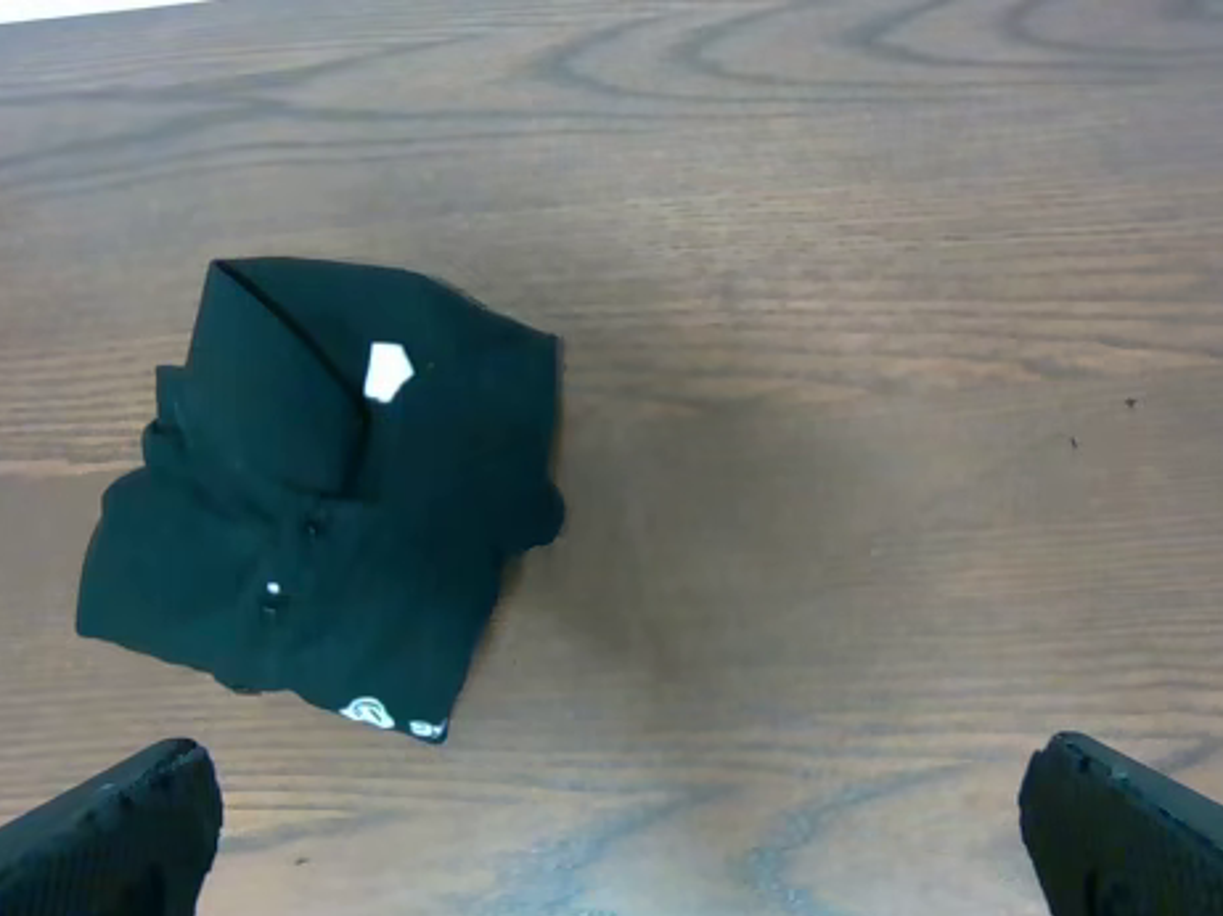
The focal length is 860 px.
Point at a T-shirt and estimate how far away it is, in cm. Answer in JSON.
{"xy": [324, 504], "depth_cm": 37.6}
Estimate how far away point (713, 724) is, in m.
0.383
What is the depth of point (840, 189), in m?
0.490
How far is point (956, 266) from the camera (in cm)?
46.6
